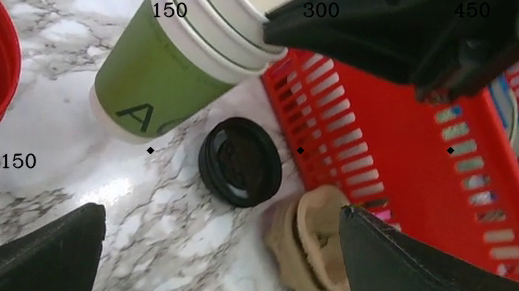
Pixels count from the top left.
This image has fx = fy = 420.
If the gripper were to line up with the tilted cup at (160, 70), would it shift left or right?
Left
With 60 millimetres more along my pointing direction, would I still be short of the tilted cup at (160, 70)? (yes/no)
Yes
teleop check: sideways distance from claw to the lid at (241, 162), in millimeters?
10 millimetres right
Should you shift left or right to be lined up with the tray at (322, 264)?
Right
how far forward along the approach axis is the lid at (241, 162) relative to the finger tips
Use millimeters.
About 199 millimetres
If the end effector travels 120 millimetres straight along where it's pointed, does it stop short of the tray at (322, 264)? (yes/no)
No
